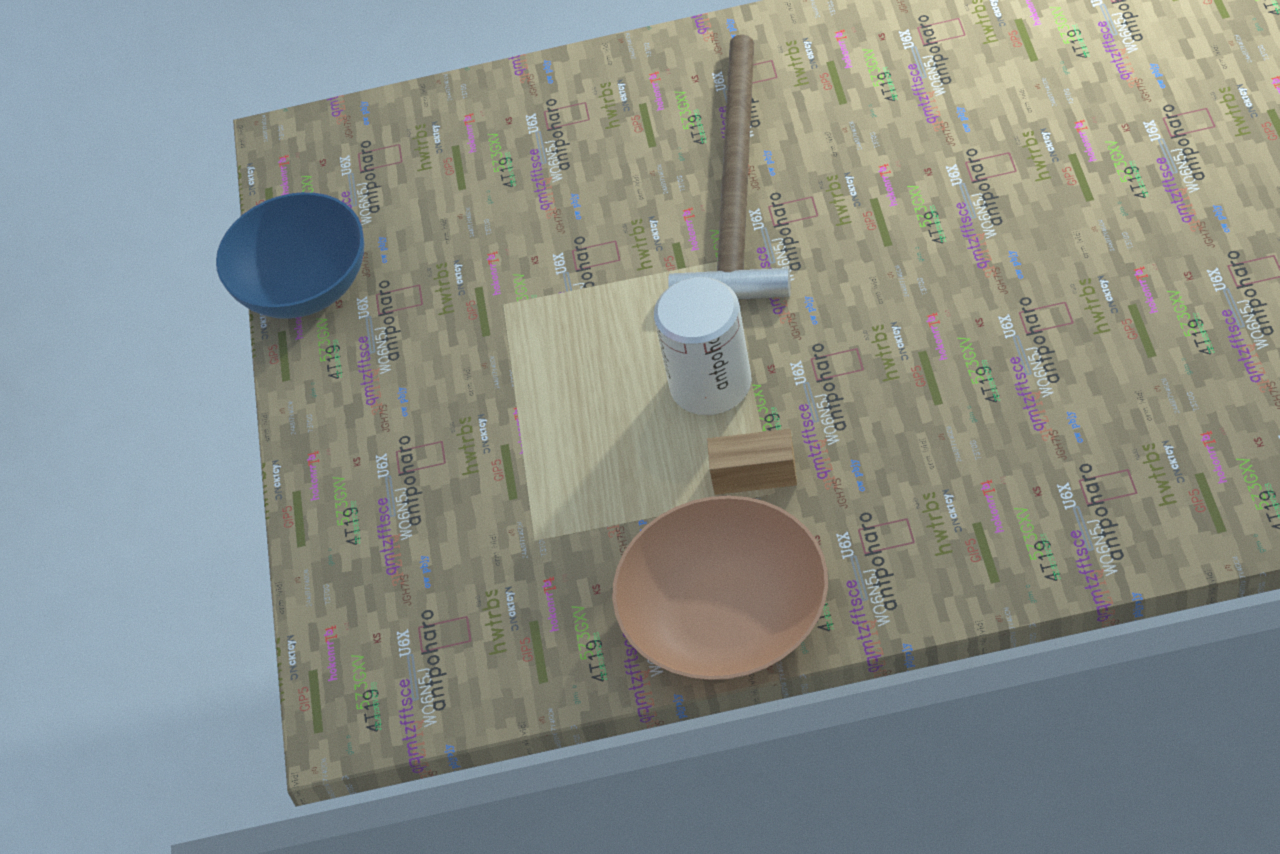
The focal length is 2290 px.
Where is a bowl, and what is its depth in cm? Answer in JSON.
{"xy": [720, 587], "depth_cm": 192.3}
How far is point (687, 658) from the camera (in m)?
1.879
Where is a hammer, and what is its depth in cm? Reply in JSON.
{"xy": [738, 189], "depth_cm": 216.1}
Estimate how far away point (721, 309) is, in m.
1.965
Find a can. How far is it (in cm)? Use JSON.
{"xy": [703, 345], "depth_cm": 195.4}
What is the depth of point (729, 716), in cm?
281.6
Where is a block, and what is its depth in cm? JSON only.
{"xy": [751, 461], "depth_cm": 195.3}
